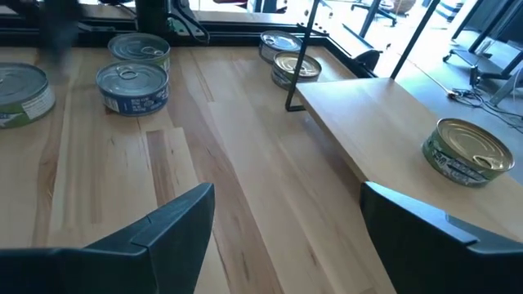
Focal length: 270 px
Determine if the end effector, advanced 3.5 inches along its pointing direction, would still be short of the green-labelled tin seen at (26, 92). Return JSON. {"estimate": true}
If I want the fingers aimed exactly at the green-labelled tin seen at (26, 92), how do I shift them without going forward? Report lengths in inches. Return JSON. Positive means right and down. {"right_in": -10.8, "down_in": -0.4}
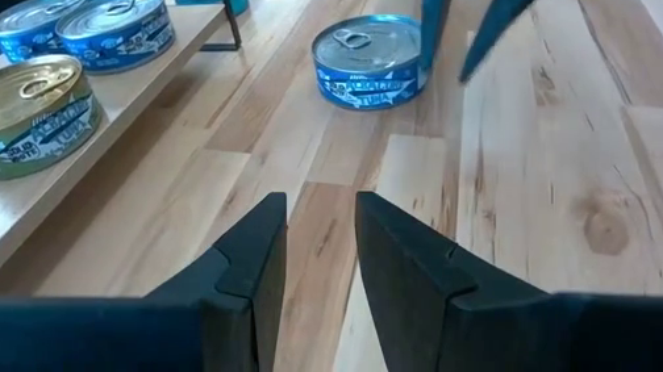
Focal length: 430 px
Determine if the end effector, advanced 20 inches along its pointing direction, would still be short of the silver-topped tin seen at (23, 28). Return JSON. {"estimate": false}
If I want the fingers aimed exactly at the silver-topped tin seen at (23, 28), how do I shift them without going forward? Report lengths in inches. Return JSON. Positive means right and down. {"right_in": -8.8, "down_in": -0.9}
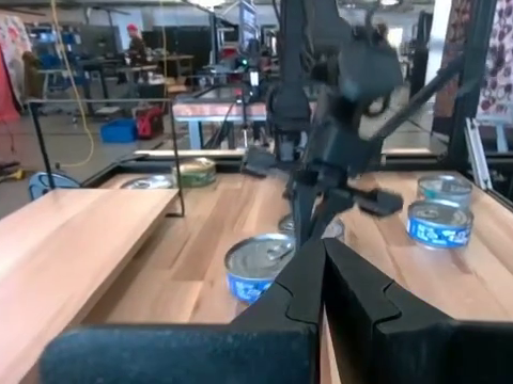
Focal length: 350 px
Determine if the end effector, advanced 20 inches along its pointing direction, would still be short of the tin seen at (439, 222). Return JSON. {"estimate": false}
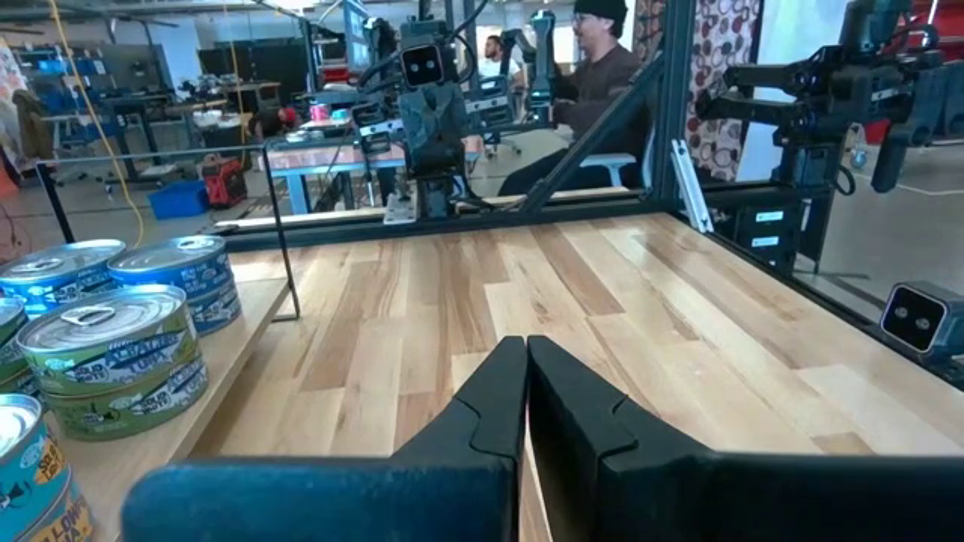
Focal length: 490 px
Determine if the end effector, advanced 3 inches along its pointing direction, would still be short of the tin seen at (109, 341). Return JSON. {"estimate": true}
